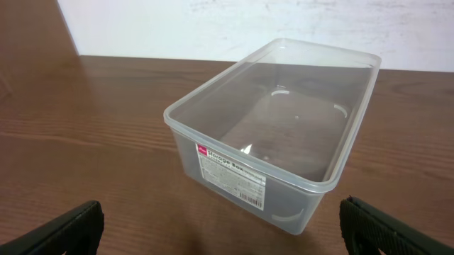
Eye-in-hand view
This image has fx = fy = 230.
Question: Am I, at my fingertips, closer than 9.3 centimetres to the container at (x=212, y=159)?
1: No
2: Yes
Answer: 1

